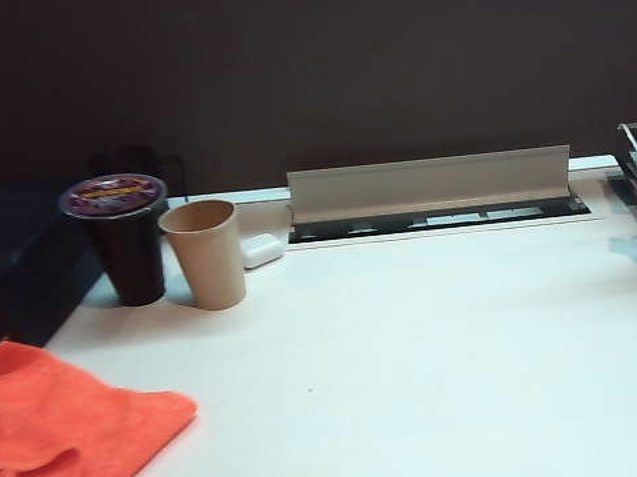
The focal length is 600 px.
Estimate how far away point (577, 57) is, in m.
0.76
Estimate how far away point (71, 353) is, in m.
0.58
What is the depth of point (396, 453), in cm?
44.1
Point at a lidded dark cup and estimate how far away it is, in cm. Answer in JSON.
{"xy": [115, 239], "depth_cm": 57.3}
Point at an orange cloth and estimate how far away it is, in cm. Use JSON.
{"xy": [44, 453], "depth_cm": 44.6}
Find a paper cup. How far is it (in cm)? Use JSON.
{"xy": [207, 252], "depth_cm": 57.5}
